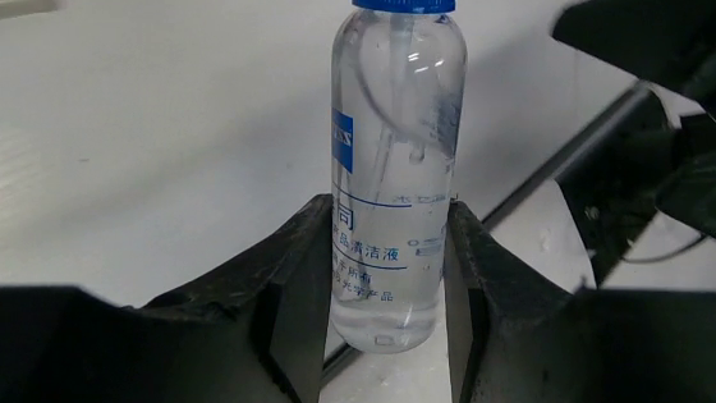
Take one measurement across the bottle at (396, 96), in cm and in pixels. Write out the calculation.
Physical size ≈ 3.0 cm
Opposite edges: (332, 96), (462, 97)
Size in pixels = √((462 - 332)² + (97 - 96)²) = 130 px
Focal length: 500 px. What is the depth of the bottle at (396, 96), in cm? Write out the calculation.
Distance from the camera = focal length · physical size / size in pixels = 500 · 3.0 / 130 = 11.5 cm
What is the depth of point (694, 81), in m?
0.201
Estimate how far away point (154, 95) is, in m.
0.257
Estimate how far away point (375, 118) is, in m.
0.111
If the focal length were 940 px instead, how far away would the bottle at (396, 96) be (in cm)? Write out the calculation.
Distance from the camera = focal length · physical size / size in pixels = 940 · 3.0 / 130 = 21.7 cm
